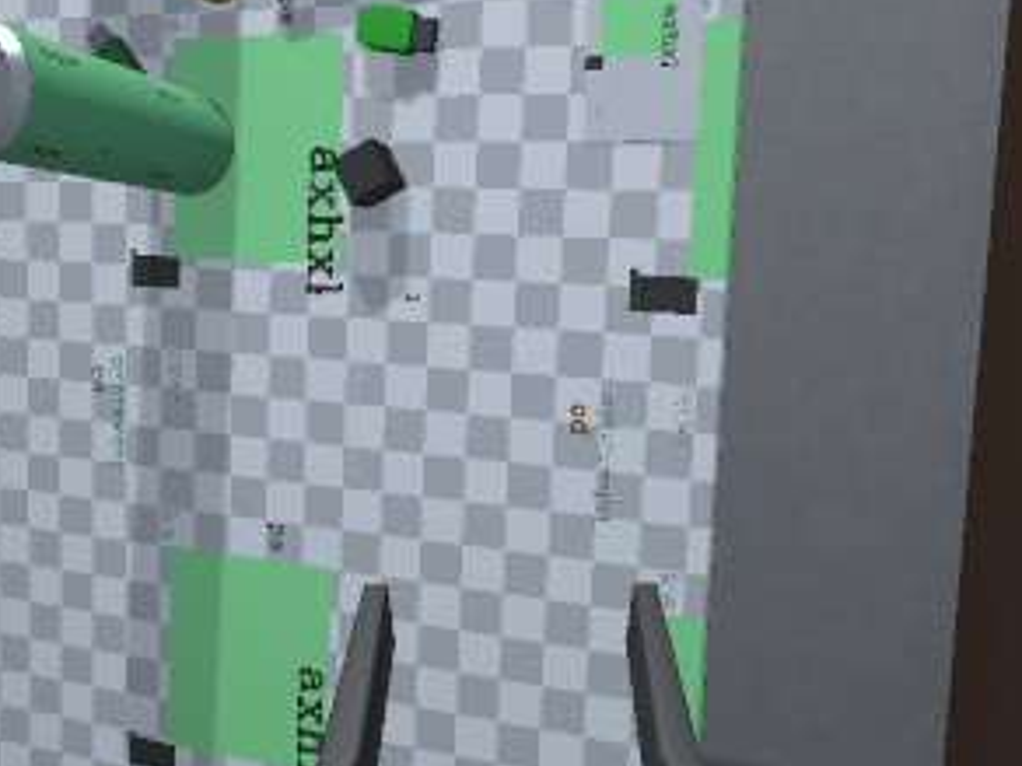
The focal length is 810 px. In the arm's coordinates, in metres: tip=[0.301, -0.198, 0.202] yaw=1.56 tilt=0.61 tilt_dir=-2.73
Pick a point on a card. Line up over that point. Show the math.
Card: at (645, 43)
Where the gripper would land if it went straight down: (656, 411)
Offset right in the image ≈ -0.008 m
Offset up in the image ≈ 0.171 m
Image right, in the arm's axes = (cos(yaw), sin(yaw)) = (cos(1.56), sin(1.56)) = (0.011, 1.000)
Image up, in the arm's axes = (-sin(yaw), cos(yaw)) = (-1.000, 0.011)
Move = offset right * image right + offset up * image up = -0.008 * (0.011, 1.000) + 0.171 * (-1.000, 0.011) = (-0.171, -0.006) m
Target = tip + move = (0.301, -0.198) + (-0.171, -0.006) = (0.130, -0.204) m
Distance to move = sqrt((-0.171)^2 + (-0.006)^2) = 0.171 m
Lined up already (within 0.02 m)? 0.171 >= 0.02, so no
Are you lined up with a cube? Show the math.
Cube: at (369, 173)
Where the gripper would land if it went straight down: (656, 411)
Offset right in the image ≈ -0.136 m
Offset up in the image ≈ 0.113 m
Image right, in the arm's axes = (cos(yaw), sin(yaw)) = (cos(1.56), sin(1.56)) = (0.011, 1.000)
Image up, in the arm's axes = (-sin(yaw), cos(yaw)) = (-1.000, 0.011)
Move = offset right * image right + offset up * image up = -0.136 * (0.011, 1.000) + 0.113 * (-1.000, 0.011) = (-0.114, -0.135) m
Target = tip + move = (0.301, -0.198) + (-0.114, -0.135) = (0.187, -0.333) m
Distance to move = sqrt((-0.114)^2 + (-0.135)^2) = 0.177 m
Lined up (within 0.02 m)? 0.177 >= 0.02, so no
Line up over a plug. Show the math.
Plug: at (397, 29)
Where the gripper would land if it went straight down: (656, 411)
Offset right in the image ≈ -0.127 m
Offset up in the image ≈ 0.183 m
Image right, in the arm's axes = (cos(yaw), sin(yaw)) = (cos(1.56), sin(1.56)) = (0.011, 1.000)
Image up, in the arm's axes = (-sin(yaw), cos(yaw)) = (-1.000, 0.011)
Move = offset right * image right + offset up * image up = -0.127 * (0.011, 1.000) + 0.183 * (-1.000, 0.011) = (-0.184, -0.125) m
Target = tip + move = (0.301, -0.198) + (-0.184, -0.125) = (0.117, -0.323) m
Distance to move = sqrt((-0.184)^2 + (-0.125)^2) = 0.222 m
Lined up already (within 0.02 m)? 0.222 >= 0.02, so no
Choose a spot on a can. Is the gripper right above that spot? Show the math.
Can: at (68, 110)
Where the gripper would land if it went straight down: (656, 411)
Offset right in the image ≈ -0.223 m
Offset up in the image ≈ 0.127 m
Image right, in the arm's axes = (cos(yaw), sin(yaw)) = (cos(1.56), sin(1.56)) = (0.011, 1.000)
Image up, in the arm's axes = (-sin(yaw), cos(yaw)) = (-1.000, 0.011)
Move = offset right * image right + offset up * image up = -0.223 * (0.011, 1.000) + 0.127 * (-1.000, 0.011) = (-0.129, -0.222) m
Target = tip + move = (0.301, -0.198) + (-0.129, -0.222) = (0.172, -0.420) m
Distance to move = sqrt((-0.129)^2 + (-0.222)^2) = 0.257 m
Lined up (within 0.02 m)? 0.257 >= 0.02, so no
